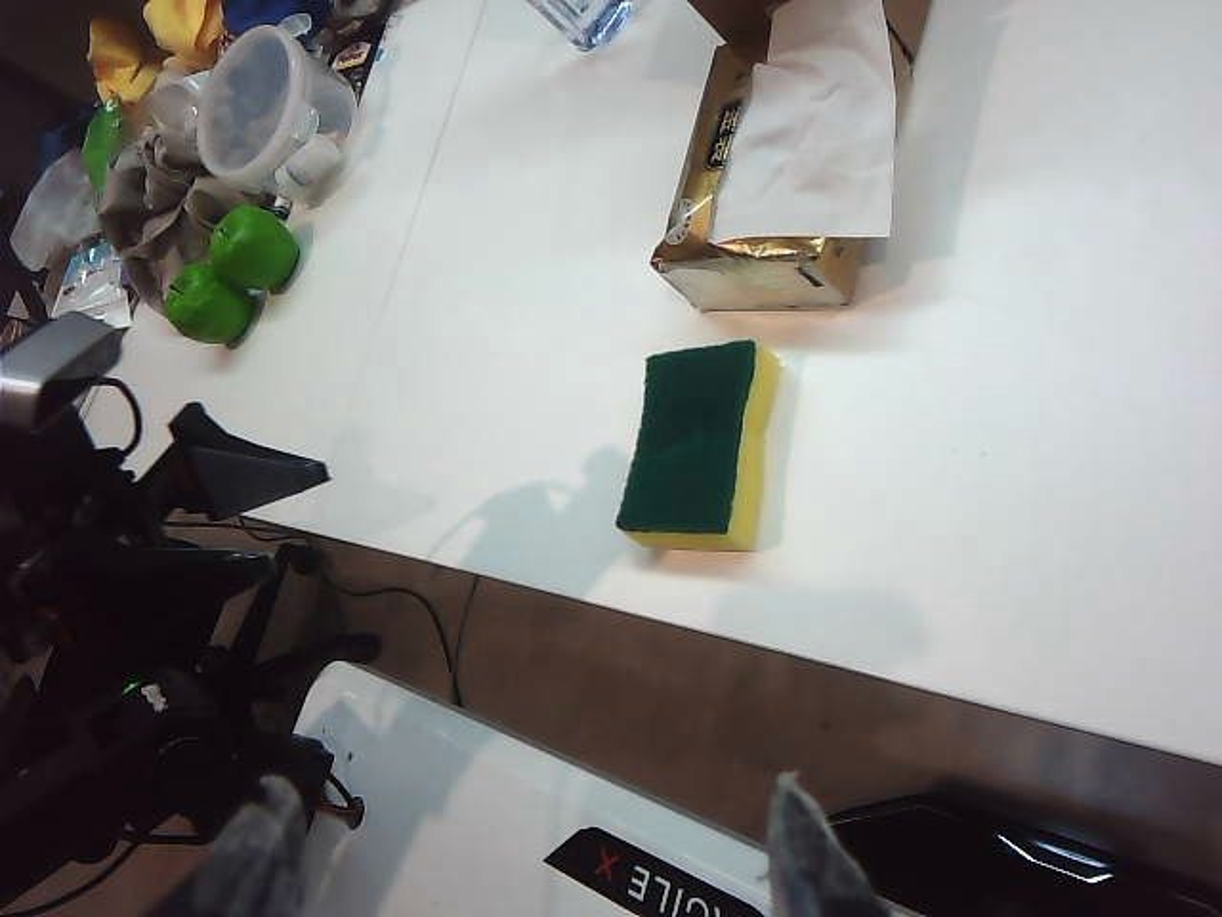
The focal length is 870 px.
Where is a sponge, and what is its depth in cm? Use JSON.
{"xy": [694, 491], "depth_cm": 43.1}
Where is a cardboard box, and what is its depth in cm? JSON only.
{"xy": [778, 272], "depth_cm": 42.7}
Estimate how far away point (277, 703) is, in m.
2.050
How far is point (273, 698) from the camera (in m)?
2.051
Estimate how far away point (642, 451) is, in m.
0.465
